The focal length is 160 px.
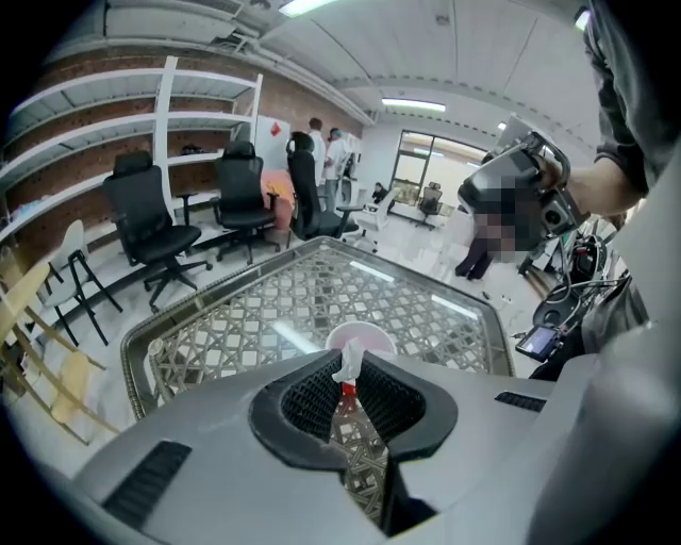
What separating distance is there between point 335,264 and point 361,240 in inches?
74.18

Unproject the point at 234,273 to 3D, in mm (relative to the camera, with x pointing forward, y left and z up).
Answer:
(325, 253, -3)

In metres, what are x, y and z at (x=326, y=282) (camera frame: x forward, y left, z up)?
(0.394, 0.050, -0.027)

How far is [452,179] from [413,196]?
1220 mm

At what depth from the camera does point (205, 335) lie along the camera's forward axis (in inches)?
8.20

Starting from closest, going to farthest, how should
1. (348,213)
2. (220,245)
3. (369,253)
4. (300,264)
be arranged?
1. (300,264)
2. (369,253)
3. (348,213)
4. (220,245)

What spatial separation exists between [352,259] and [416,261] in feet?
6.344

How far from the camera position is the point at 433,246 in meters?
2.886

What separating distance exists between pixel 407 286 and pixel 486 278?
8.995ft

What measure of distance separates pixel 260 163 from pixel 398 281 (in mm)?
1888

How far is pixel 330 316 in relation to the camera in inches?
12.03

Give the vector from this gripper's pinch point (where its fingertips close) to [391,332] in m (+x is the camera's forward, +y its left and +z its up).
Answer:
(0.187, -0.079, -0.065)

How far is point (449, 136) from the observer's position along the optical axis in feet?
9.896

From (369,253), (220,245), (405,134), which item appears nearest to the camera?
(369,253)

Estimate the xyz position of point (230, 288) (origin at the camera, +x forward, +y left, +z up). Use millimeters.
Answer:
(299, 245, -37)

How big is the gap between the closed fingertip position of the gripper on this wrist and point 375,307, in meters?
0.248

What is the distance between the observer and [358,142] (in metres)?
3.598

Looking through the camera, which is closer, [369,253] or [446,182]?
[369,253]

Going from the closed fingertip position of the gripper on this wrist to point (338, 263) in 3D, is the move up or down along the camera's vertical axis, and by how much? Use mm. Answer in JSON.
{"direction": "up", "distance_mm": 78}

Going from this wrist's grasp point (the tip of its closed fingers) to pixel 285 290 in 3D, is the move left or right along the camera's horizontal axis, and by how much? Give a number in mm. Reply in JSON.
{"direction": "left", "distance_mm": 142}

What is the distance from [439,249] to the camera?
282.8 cm

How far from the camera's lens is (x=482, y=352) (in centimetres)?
26.2

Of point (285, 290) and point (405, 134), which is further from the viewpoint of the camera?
point (405, 134)

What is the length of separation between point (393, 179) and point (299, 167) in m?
4.252

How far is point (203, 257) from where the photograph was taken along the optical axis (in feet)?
4.560

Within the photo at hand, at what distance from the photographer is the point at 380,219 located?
1.830 m

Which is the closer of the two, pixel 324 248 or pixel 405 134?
pixel 324 248
